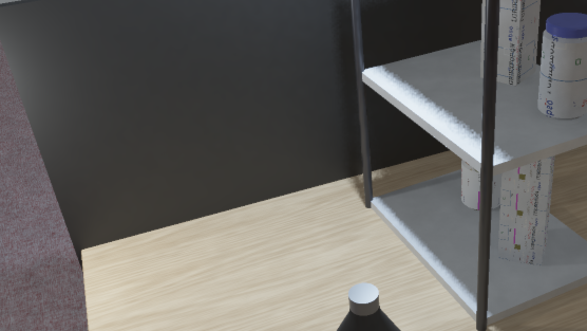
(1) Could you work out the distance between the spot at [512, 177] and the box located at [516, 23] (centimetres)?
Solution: 23.6
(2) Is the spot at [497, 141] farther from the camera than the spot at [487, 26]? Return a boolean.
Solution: True
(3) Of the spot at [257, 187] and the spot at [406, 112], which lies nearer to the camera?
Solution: spot at [406, 112]
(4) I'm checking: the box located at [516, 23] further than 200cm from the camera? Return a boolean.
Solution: False
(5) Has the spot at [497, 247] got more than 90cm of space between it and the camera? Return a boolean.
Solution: True
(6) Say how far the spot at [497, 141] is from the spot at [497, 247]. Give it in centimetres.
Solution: 29.1
